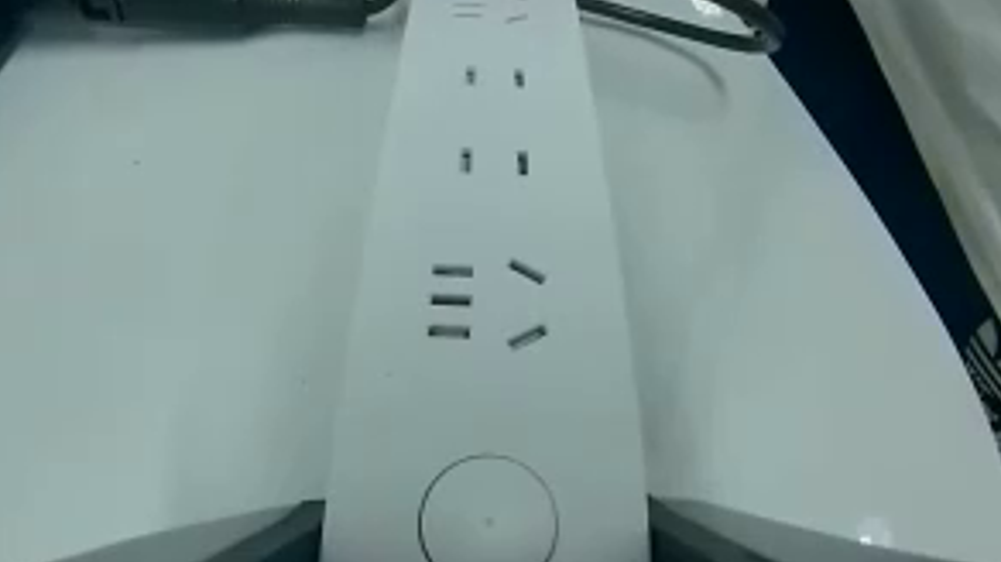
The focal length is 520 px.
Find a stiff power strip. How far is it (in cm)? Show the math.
Position in the image: (481, 275)
Endpoints: (341, 399), (638, 426)
Size in the image = √((638 - 341)² + (426 - 399)²) = 298 px
Real size ≈ 6.3 cm
Distance from the camera = focal length × real size / size in the image = 520 × 6.3 / 298 = 11.0 cm
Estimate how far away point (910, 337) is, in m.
0.138
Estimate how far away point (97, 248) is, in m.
0.134
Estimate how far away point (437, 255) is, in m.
0.118
